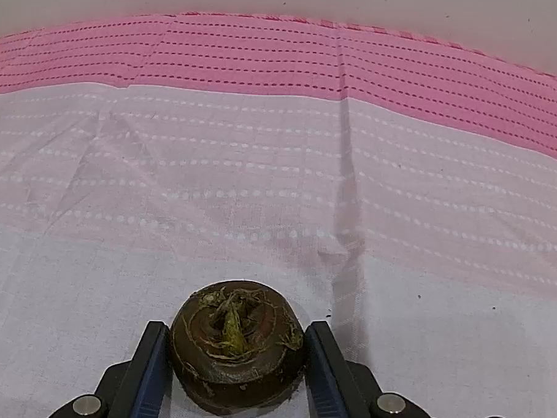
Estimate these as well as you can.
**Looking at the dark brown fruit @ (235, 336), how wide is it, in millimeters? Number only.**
38

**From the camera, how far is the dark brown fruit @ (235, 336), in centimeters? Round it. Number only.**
10

